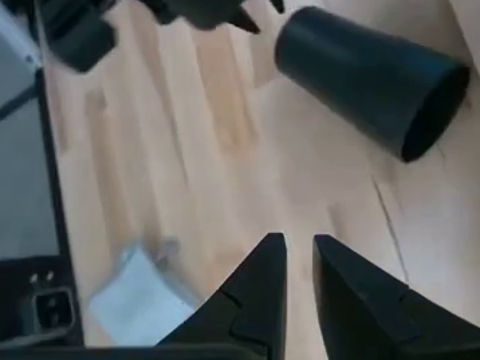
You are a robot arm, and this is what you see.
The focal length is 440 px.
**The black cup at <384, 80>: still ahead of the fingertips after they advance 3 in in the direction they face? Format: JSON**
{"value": true}

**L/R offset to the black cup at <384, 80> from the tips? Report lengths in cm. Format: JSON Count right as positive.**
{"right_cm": 6.6}

